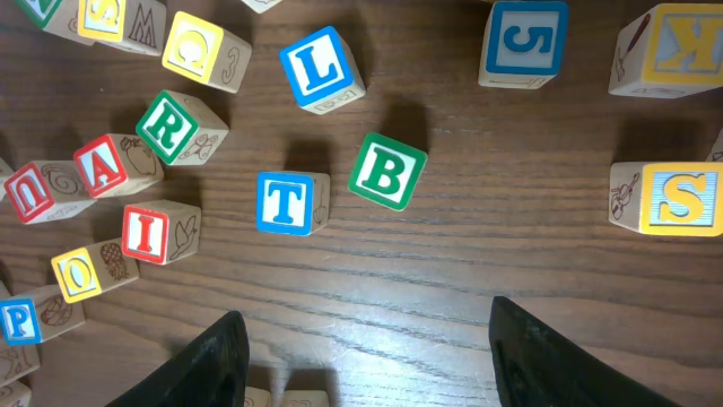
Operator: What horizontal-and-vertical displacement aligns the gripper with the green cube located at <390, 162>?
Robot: right 1.4 cm and up 1.7 cm
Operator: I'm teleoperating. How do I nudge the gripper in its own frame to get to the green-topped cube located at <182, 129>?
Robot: left 9.4 cm, up 2.6 cm and forward 11.9 cm
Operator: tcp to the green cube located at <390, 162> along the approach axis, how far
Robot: about 9.2 cm
